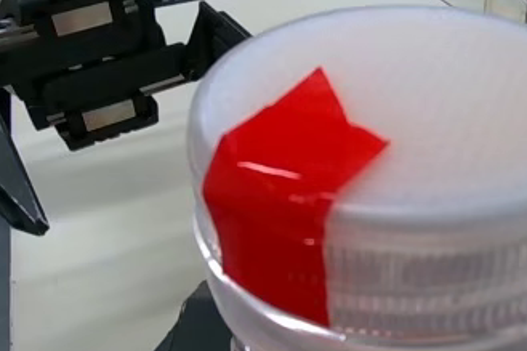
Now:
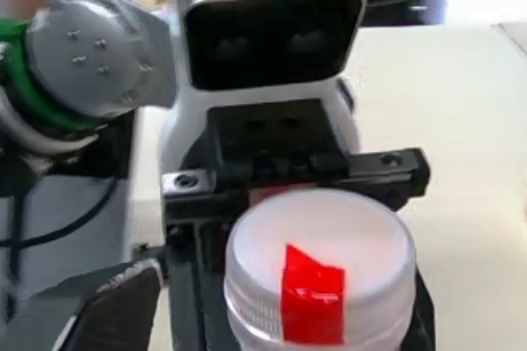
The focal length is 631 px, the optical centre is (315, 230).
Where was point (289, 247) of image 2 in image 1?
moved
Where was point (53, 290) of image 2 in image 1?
on the gripper
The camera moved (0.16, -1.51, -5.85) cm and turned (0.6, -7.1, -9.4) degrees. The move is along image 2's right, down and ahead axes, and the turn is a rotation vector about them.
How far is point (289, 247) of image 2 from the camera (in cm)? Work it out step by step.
Match in image 1: it moved, so can't triangulate
Depth ≈ 10.7 cm
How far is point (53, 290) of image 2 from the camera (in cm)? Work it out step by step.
Match in image 1: it moves with the camera, so can't triangulate
Depth ≈ 8.0 cm
